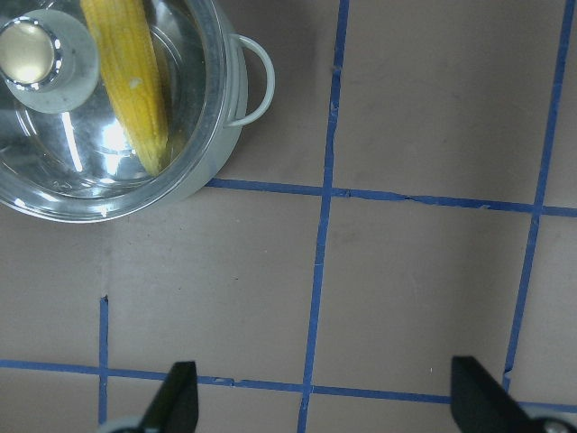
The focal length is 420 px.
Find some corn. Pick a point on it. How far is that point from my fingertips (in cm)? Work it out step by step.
Where the fingertips would meet: pixel (322, 370), depth ≈ 16.0 cm
Corn: pixel (117, 22), depth ≈ 35.3 cm
Forward = object depth − fingertip depth = 35.3 − 16.0 = 19.3 cm
Right of the fingertips ≈ -16.1 cm
Down from the fingertips ≈ -22.3 cm
Total distance = √(forward² + right² + down²) = √(19.3² + (-16.1)² + (-22.3)²) = 33.6 cm
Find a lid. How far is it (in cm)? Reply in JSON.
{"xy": [73, 162], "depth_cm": 38.3}
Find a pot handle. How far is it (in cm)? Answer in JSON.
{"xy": [247, 42], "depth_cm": 32.6}
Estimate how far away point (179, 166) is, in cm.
33.2
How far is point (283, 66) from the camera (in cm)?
44.5
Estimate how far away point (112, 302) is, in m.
0.486
